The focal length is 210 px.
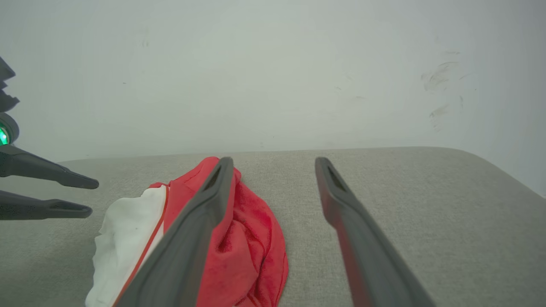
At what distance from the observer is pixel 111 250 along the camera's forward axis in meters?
0.200

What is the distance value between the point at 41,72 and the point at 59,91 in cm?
7.4

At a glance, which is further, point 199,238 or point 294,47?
point 294,47

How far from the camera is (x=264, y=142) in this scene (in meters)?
0.624

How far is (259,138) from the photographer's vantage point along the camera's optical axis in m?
0.620

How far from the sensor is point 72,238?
0.262 m

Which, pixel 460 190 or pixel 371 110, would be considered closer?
pixel 460 190

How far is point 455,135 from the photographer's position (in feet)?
1.823

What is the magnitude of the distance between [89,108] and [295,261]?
2.562ft

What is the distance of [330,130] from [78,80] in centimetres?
76.7

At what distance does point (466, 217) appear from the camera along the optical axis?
0.243 m

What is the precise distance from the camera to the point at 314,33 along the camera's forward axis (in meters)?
0.487

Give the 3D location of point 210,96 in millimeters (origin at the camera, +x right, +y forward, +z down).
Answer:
(-173, 580, -155)

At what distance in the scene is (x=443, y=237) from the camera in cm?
22.2

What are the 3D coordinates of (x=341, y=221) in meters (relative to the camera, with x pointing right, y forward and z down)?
(0.025, 0.074, 0.025)

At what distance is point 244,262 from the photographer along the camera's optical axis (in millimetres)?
172

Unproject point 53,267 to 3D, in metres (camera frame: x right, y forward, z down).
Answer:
(-0.255, 0.225, 0.136)

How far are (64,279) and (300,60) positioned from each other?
0.562 m

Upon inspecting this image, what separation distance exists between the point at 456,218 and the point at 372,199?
9.7cm

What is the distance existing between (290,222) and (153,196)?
0.546 feet

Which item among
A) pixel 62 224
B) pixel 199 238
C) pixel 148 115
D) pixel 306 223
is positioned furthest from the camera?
pixel 148 115

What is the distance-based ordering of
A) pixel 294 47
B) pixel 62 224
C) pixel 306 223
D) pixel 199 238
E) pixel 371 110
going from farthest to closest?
pixel 371 110 → pixel 294 47 → pixel 62 224 → pixel 306 223 → pixel 199 238
